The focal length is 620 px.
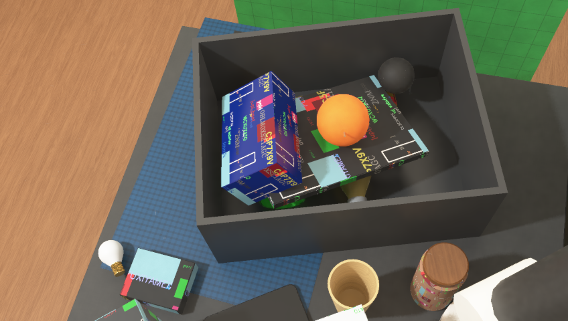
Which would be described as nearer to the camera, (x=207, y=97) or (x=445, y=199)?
(x=445, y=199)

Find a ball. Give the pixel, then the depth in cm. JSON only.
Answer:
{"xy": [396, 75], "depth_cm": 95.3}

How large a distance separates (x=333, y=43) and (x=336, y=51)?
2.2 cm

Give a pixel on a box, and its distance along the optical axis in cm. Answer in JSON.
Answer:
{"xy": [159, 281], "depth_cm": 92.3}

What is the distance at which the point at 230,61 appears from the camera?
3.221 feet

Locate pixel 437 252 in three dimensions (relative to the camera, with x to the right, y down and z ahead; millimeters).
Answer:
(196, 118, 797)

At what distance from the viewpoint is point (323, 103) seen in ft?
2.907

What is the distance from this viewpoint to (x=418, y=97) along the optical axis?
1.056 metres

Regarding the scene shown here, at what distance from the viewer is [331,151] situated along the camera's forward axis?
2.982 feet

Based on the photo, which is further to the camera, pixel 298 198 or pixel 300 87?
pixel 300 87

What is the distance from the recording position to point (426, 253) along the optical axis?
798 millimetres

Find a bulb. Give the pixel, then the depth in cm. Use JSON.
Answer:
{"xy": [112, 256], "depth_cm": 94.1}

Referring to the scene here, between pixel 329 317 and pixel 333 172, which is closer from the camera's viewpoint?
pixel 329 317

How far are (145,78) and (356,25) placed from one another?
128.3 centimetres

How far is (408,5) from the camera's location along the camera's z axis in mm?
1356

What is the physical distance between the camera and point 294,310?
909 millimetres

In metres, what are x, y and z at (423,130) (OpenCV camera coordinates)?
(0.230, -0.049, 1.028)

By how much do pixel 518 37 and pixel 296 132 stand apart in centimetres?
71.6

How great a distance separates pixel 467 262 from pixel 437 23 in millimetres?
368

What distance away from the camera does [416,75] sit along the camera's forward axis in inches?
41.92
